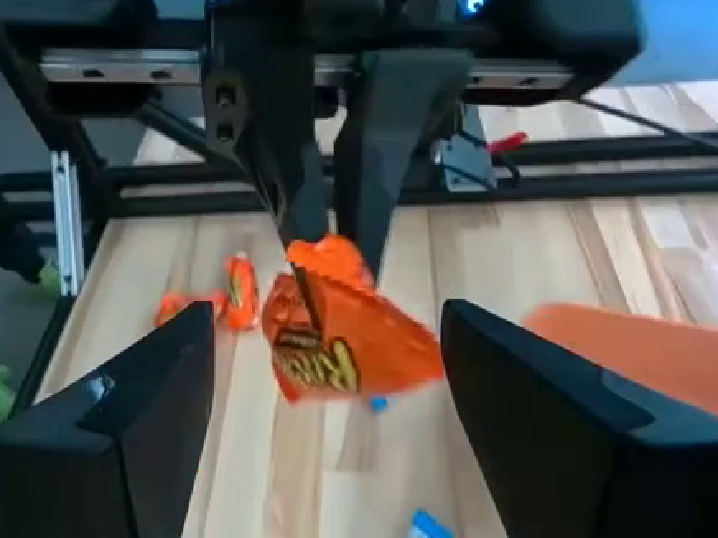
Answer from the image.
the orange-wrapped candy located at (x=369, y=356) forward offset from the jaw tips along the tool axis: 0.021 m
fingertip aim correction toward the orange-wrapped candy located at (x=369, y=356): 0.009 m to the right and 0.020 m down
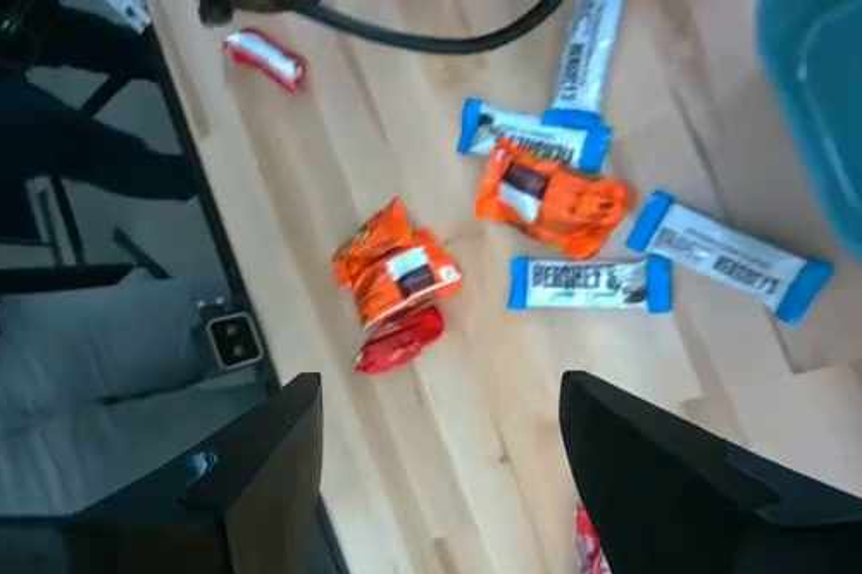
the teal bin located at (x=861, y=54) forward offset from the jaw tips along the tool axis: 0.187 m
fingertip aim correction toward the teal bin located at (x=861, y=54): 0.201 m to the right and 0.076 m up
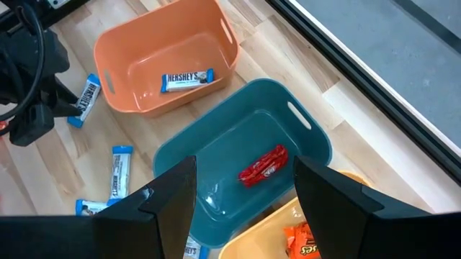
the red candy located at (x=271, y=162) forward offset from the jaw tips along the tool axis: 0.208 m
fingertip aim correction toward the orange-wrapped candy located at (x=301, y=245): 0.083 m to the right and 0.194 m down
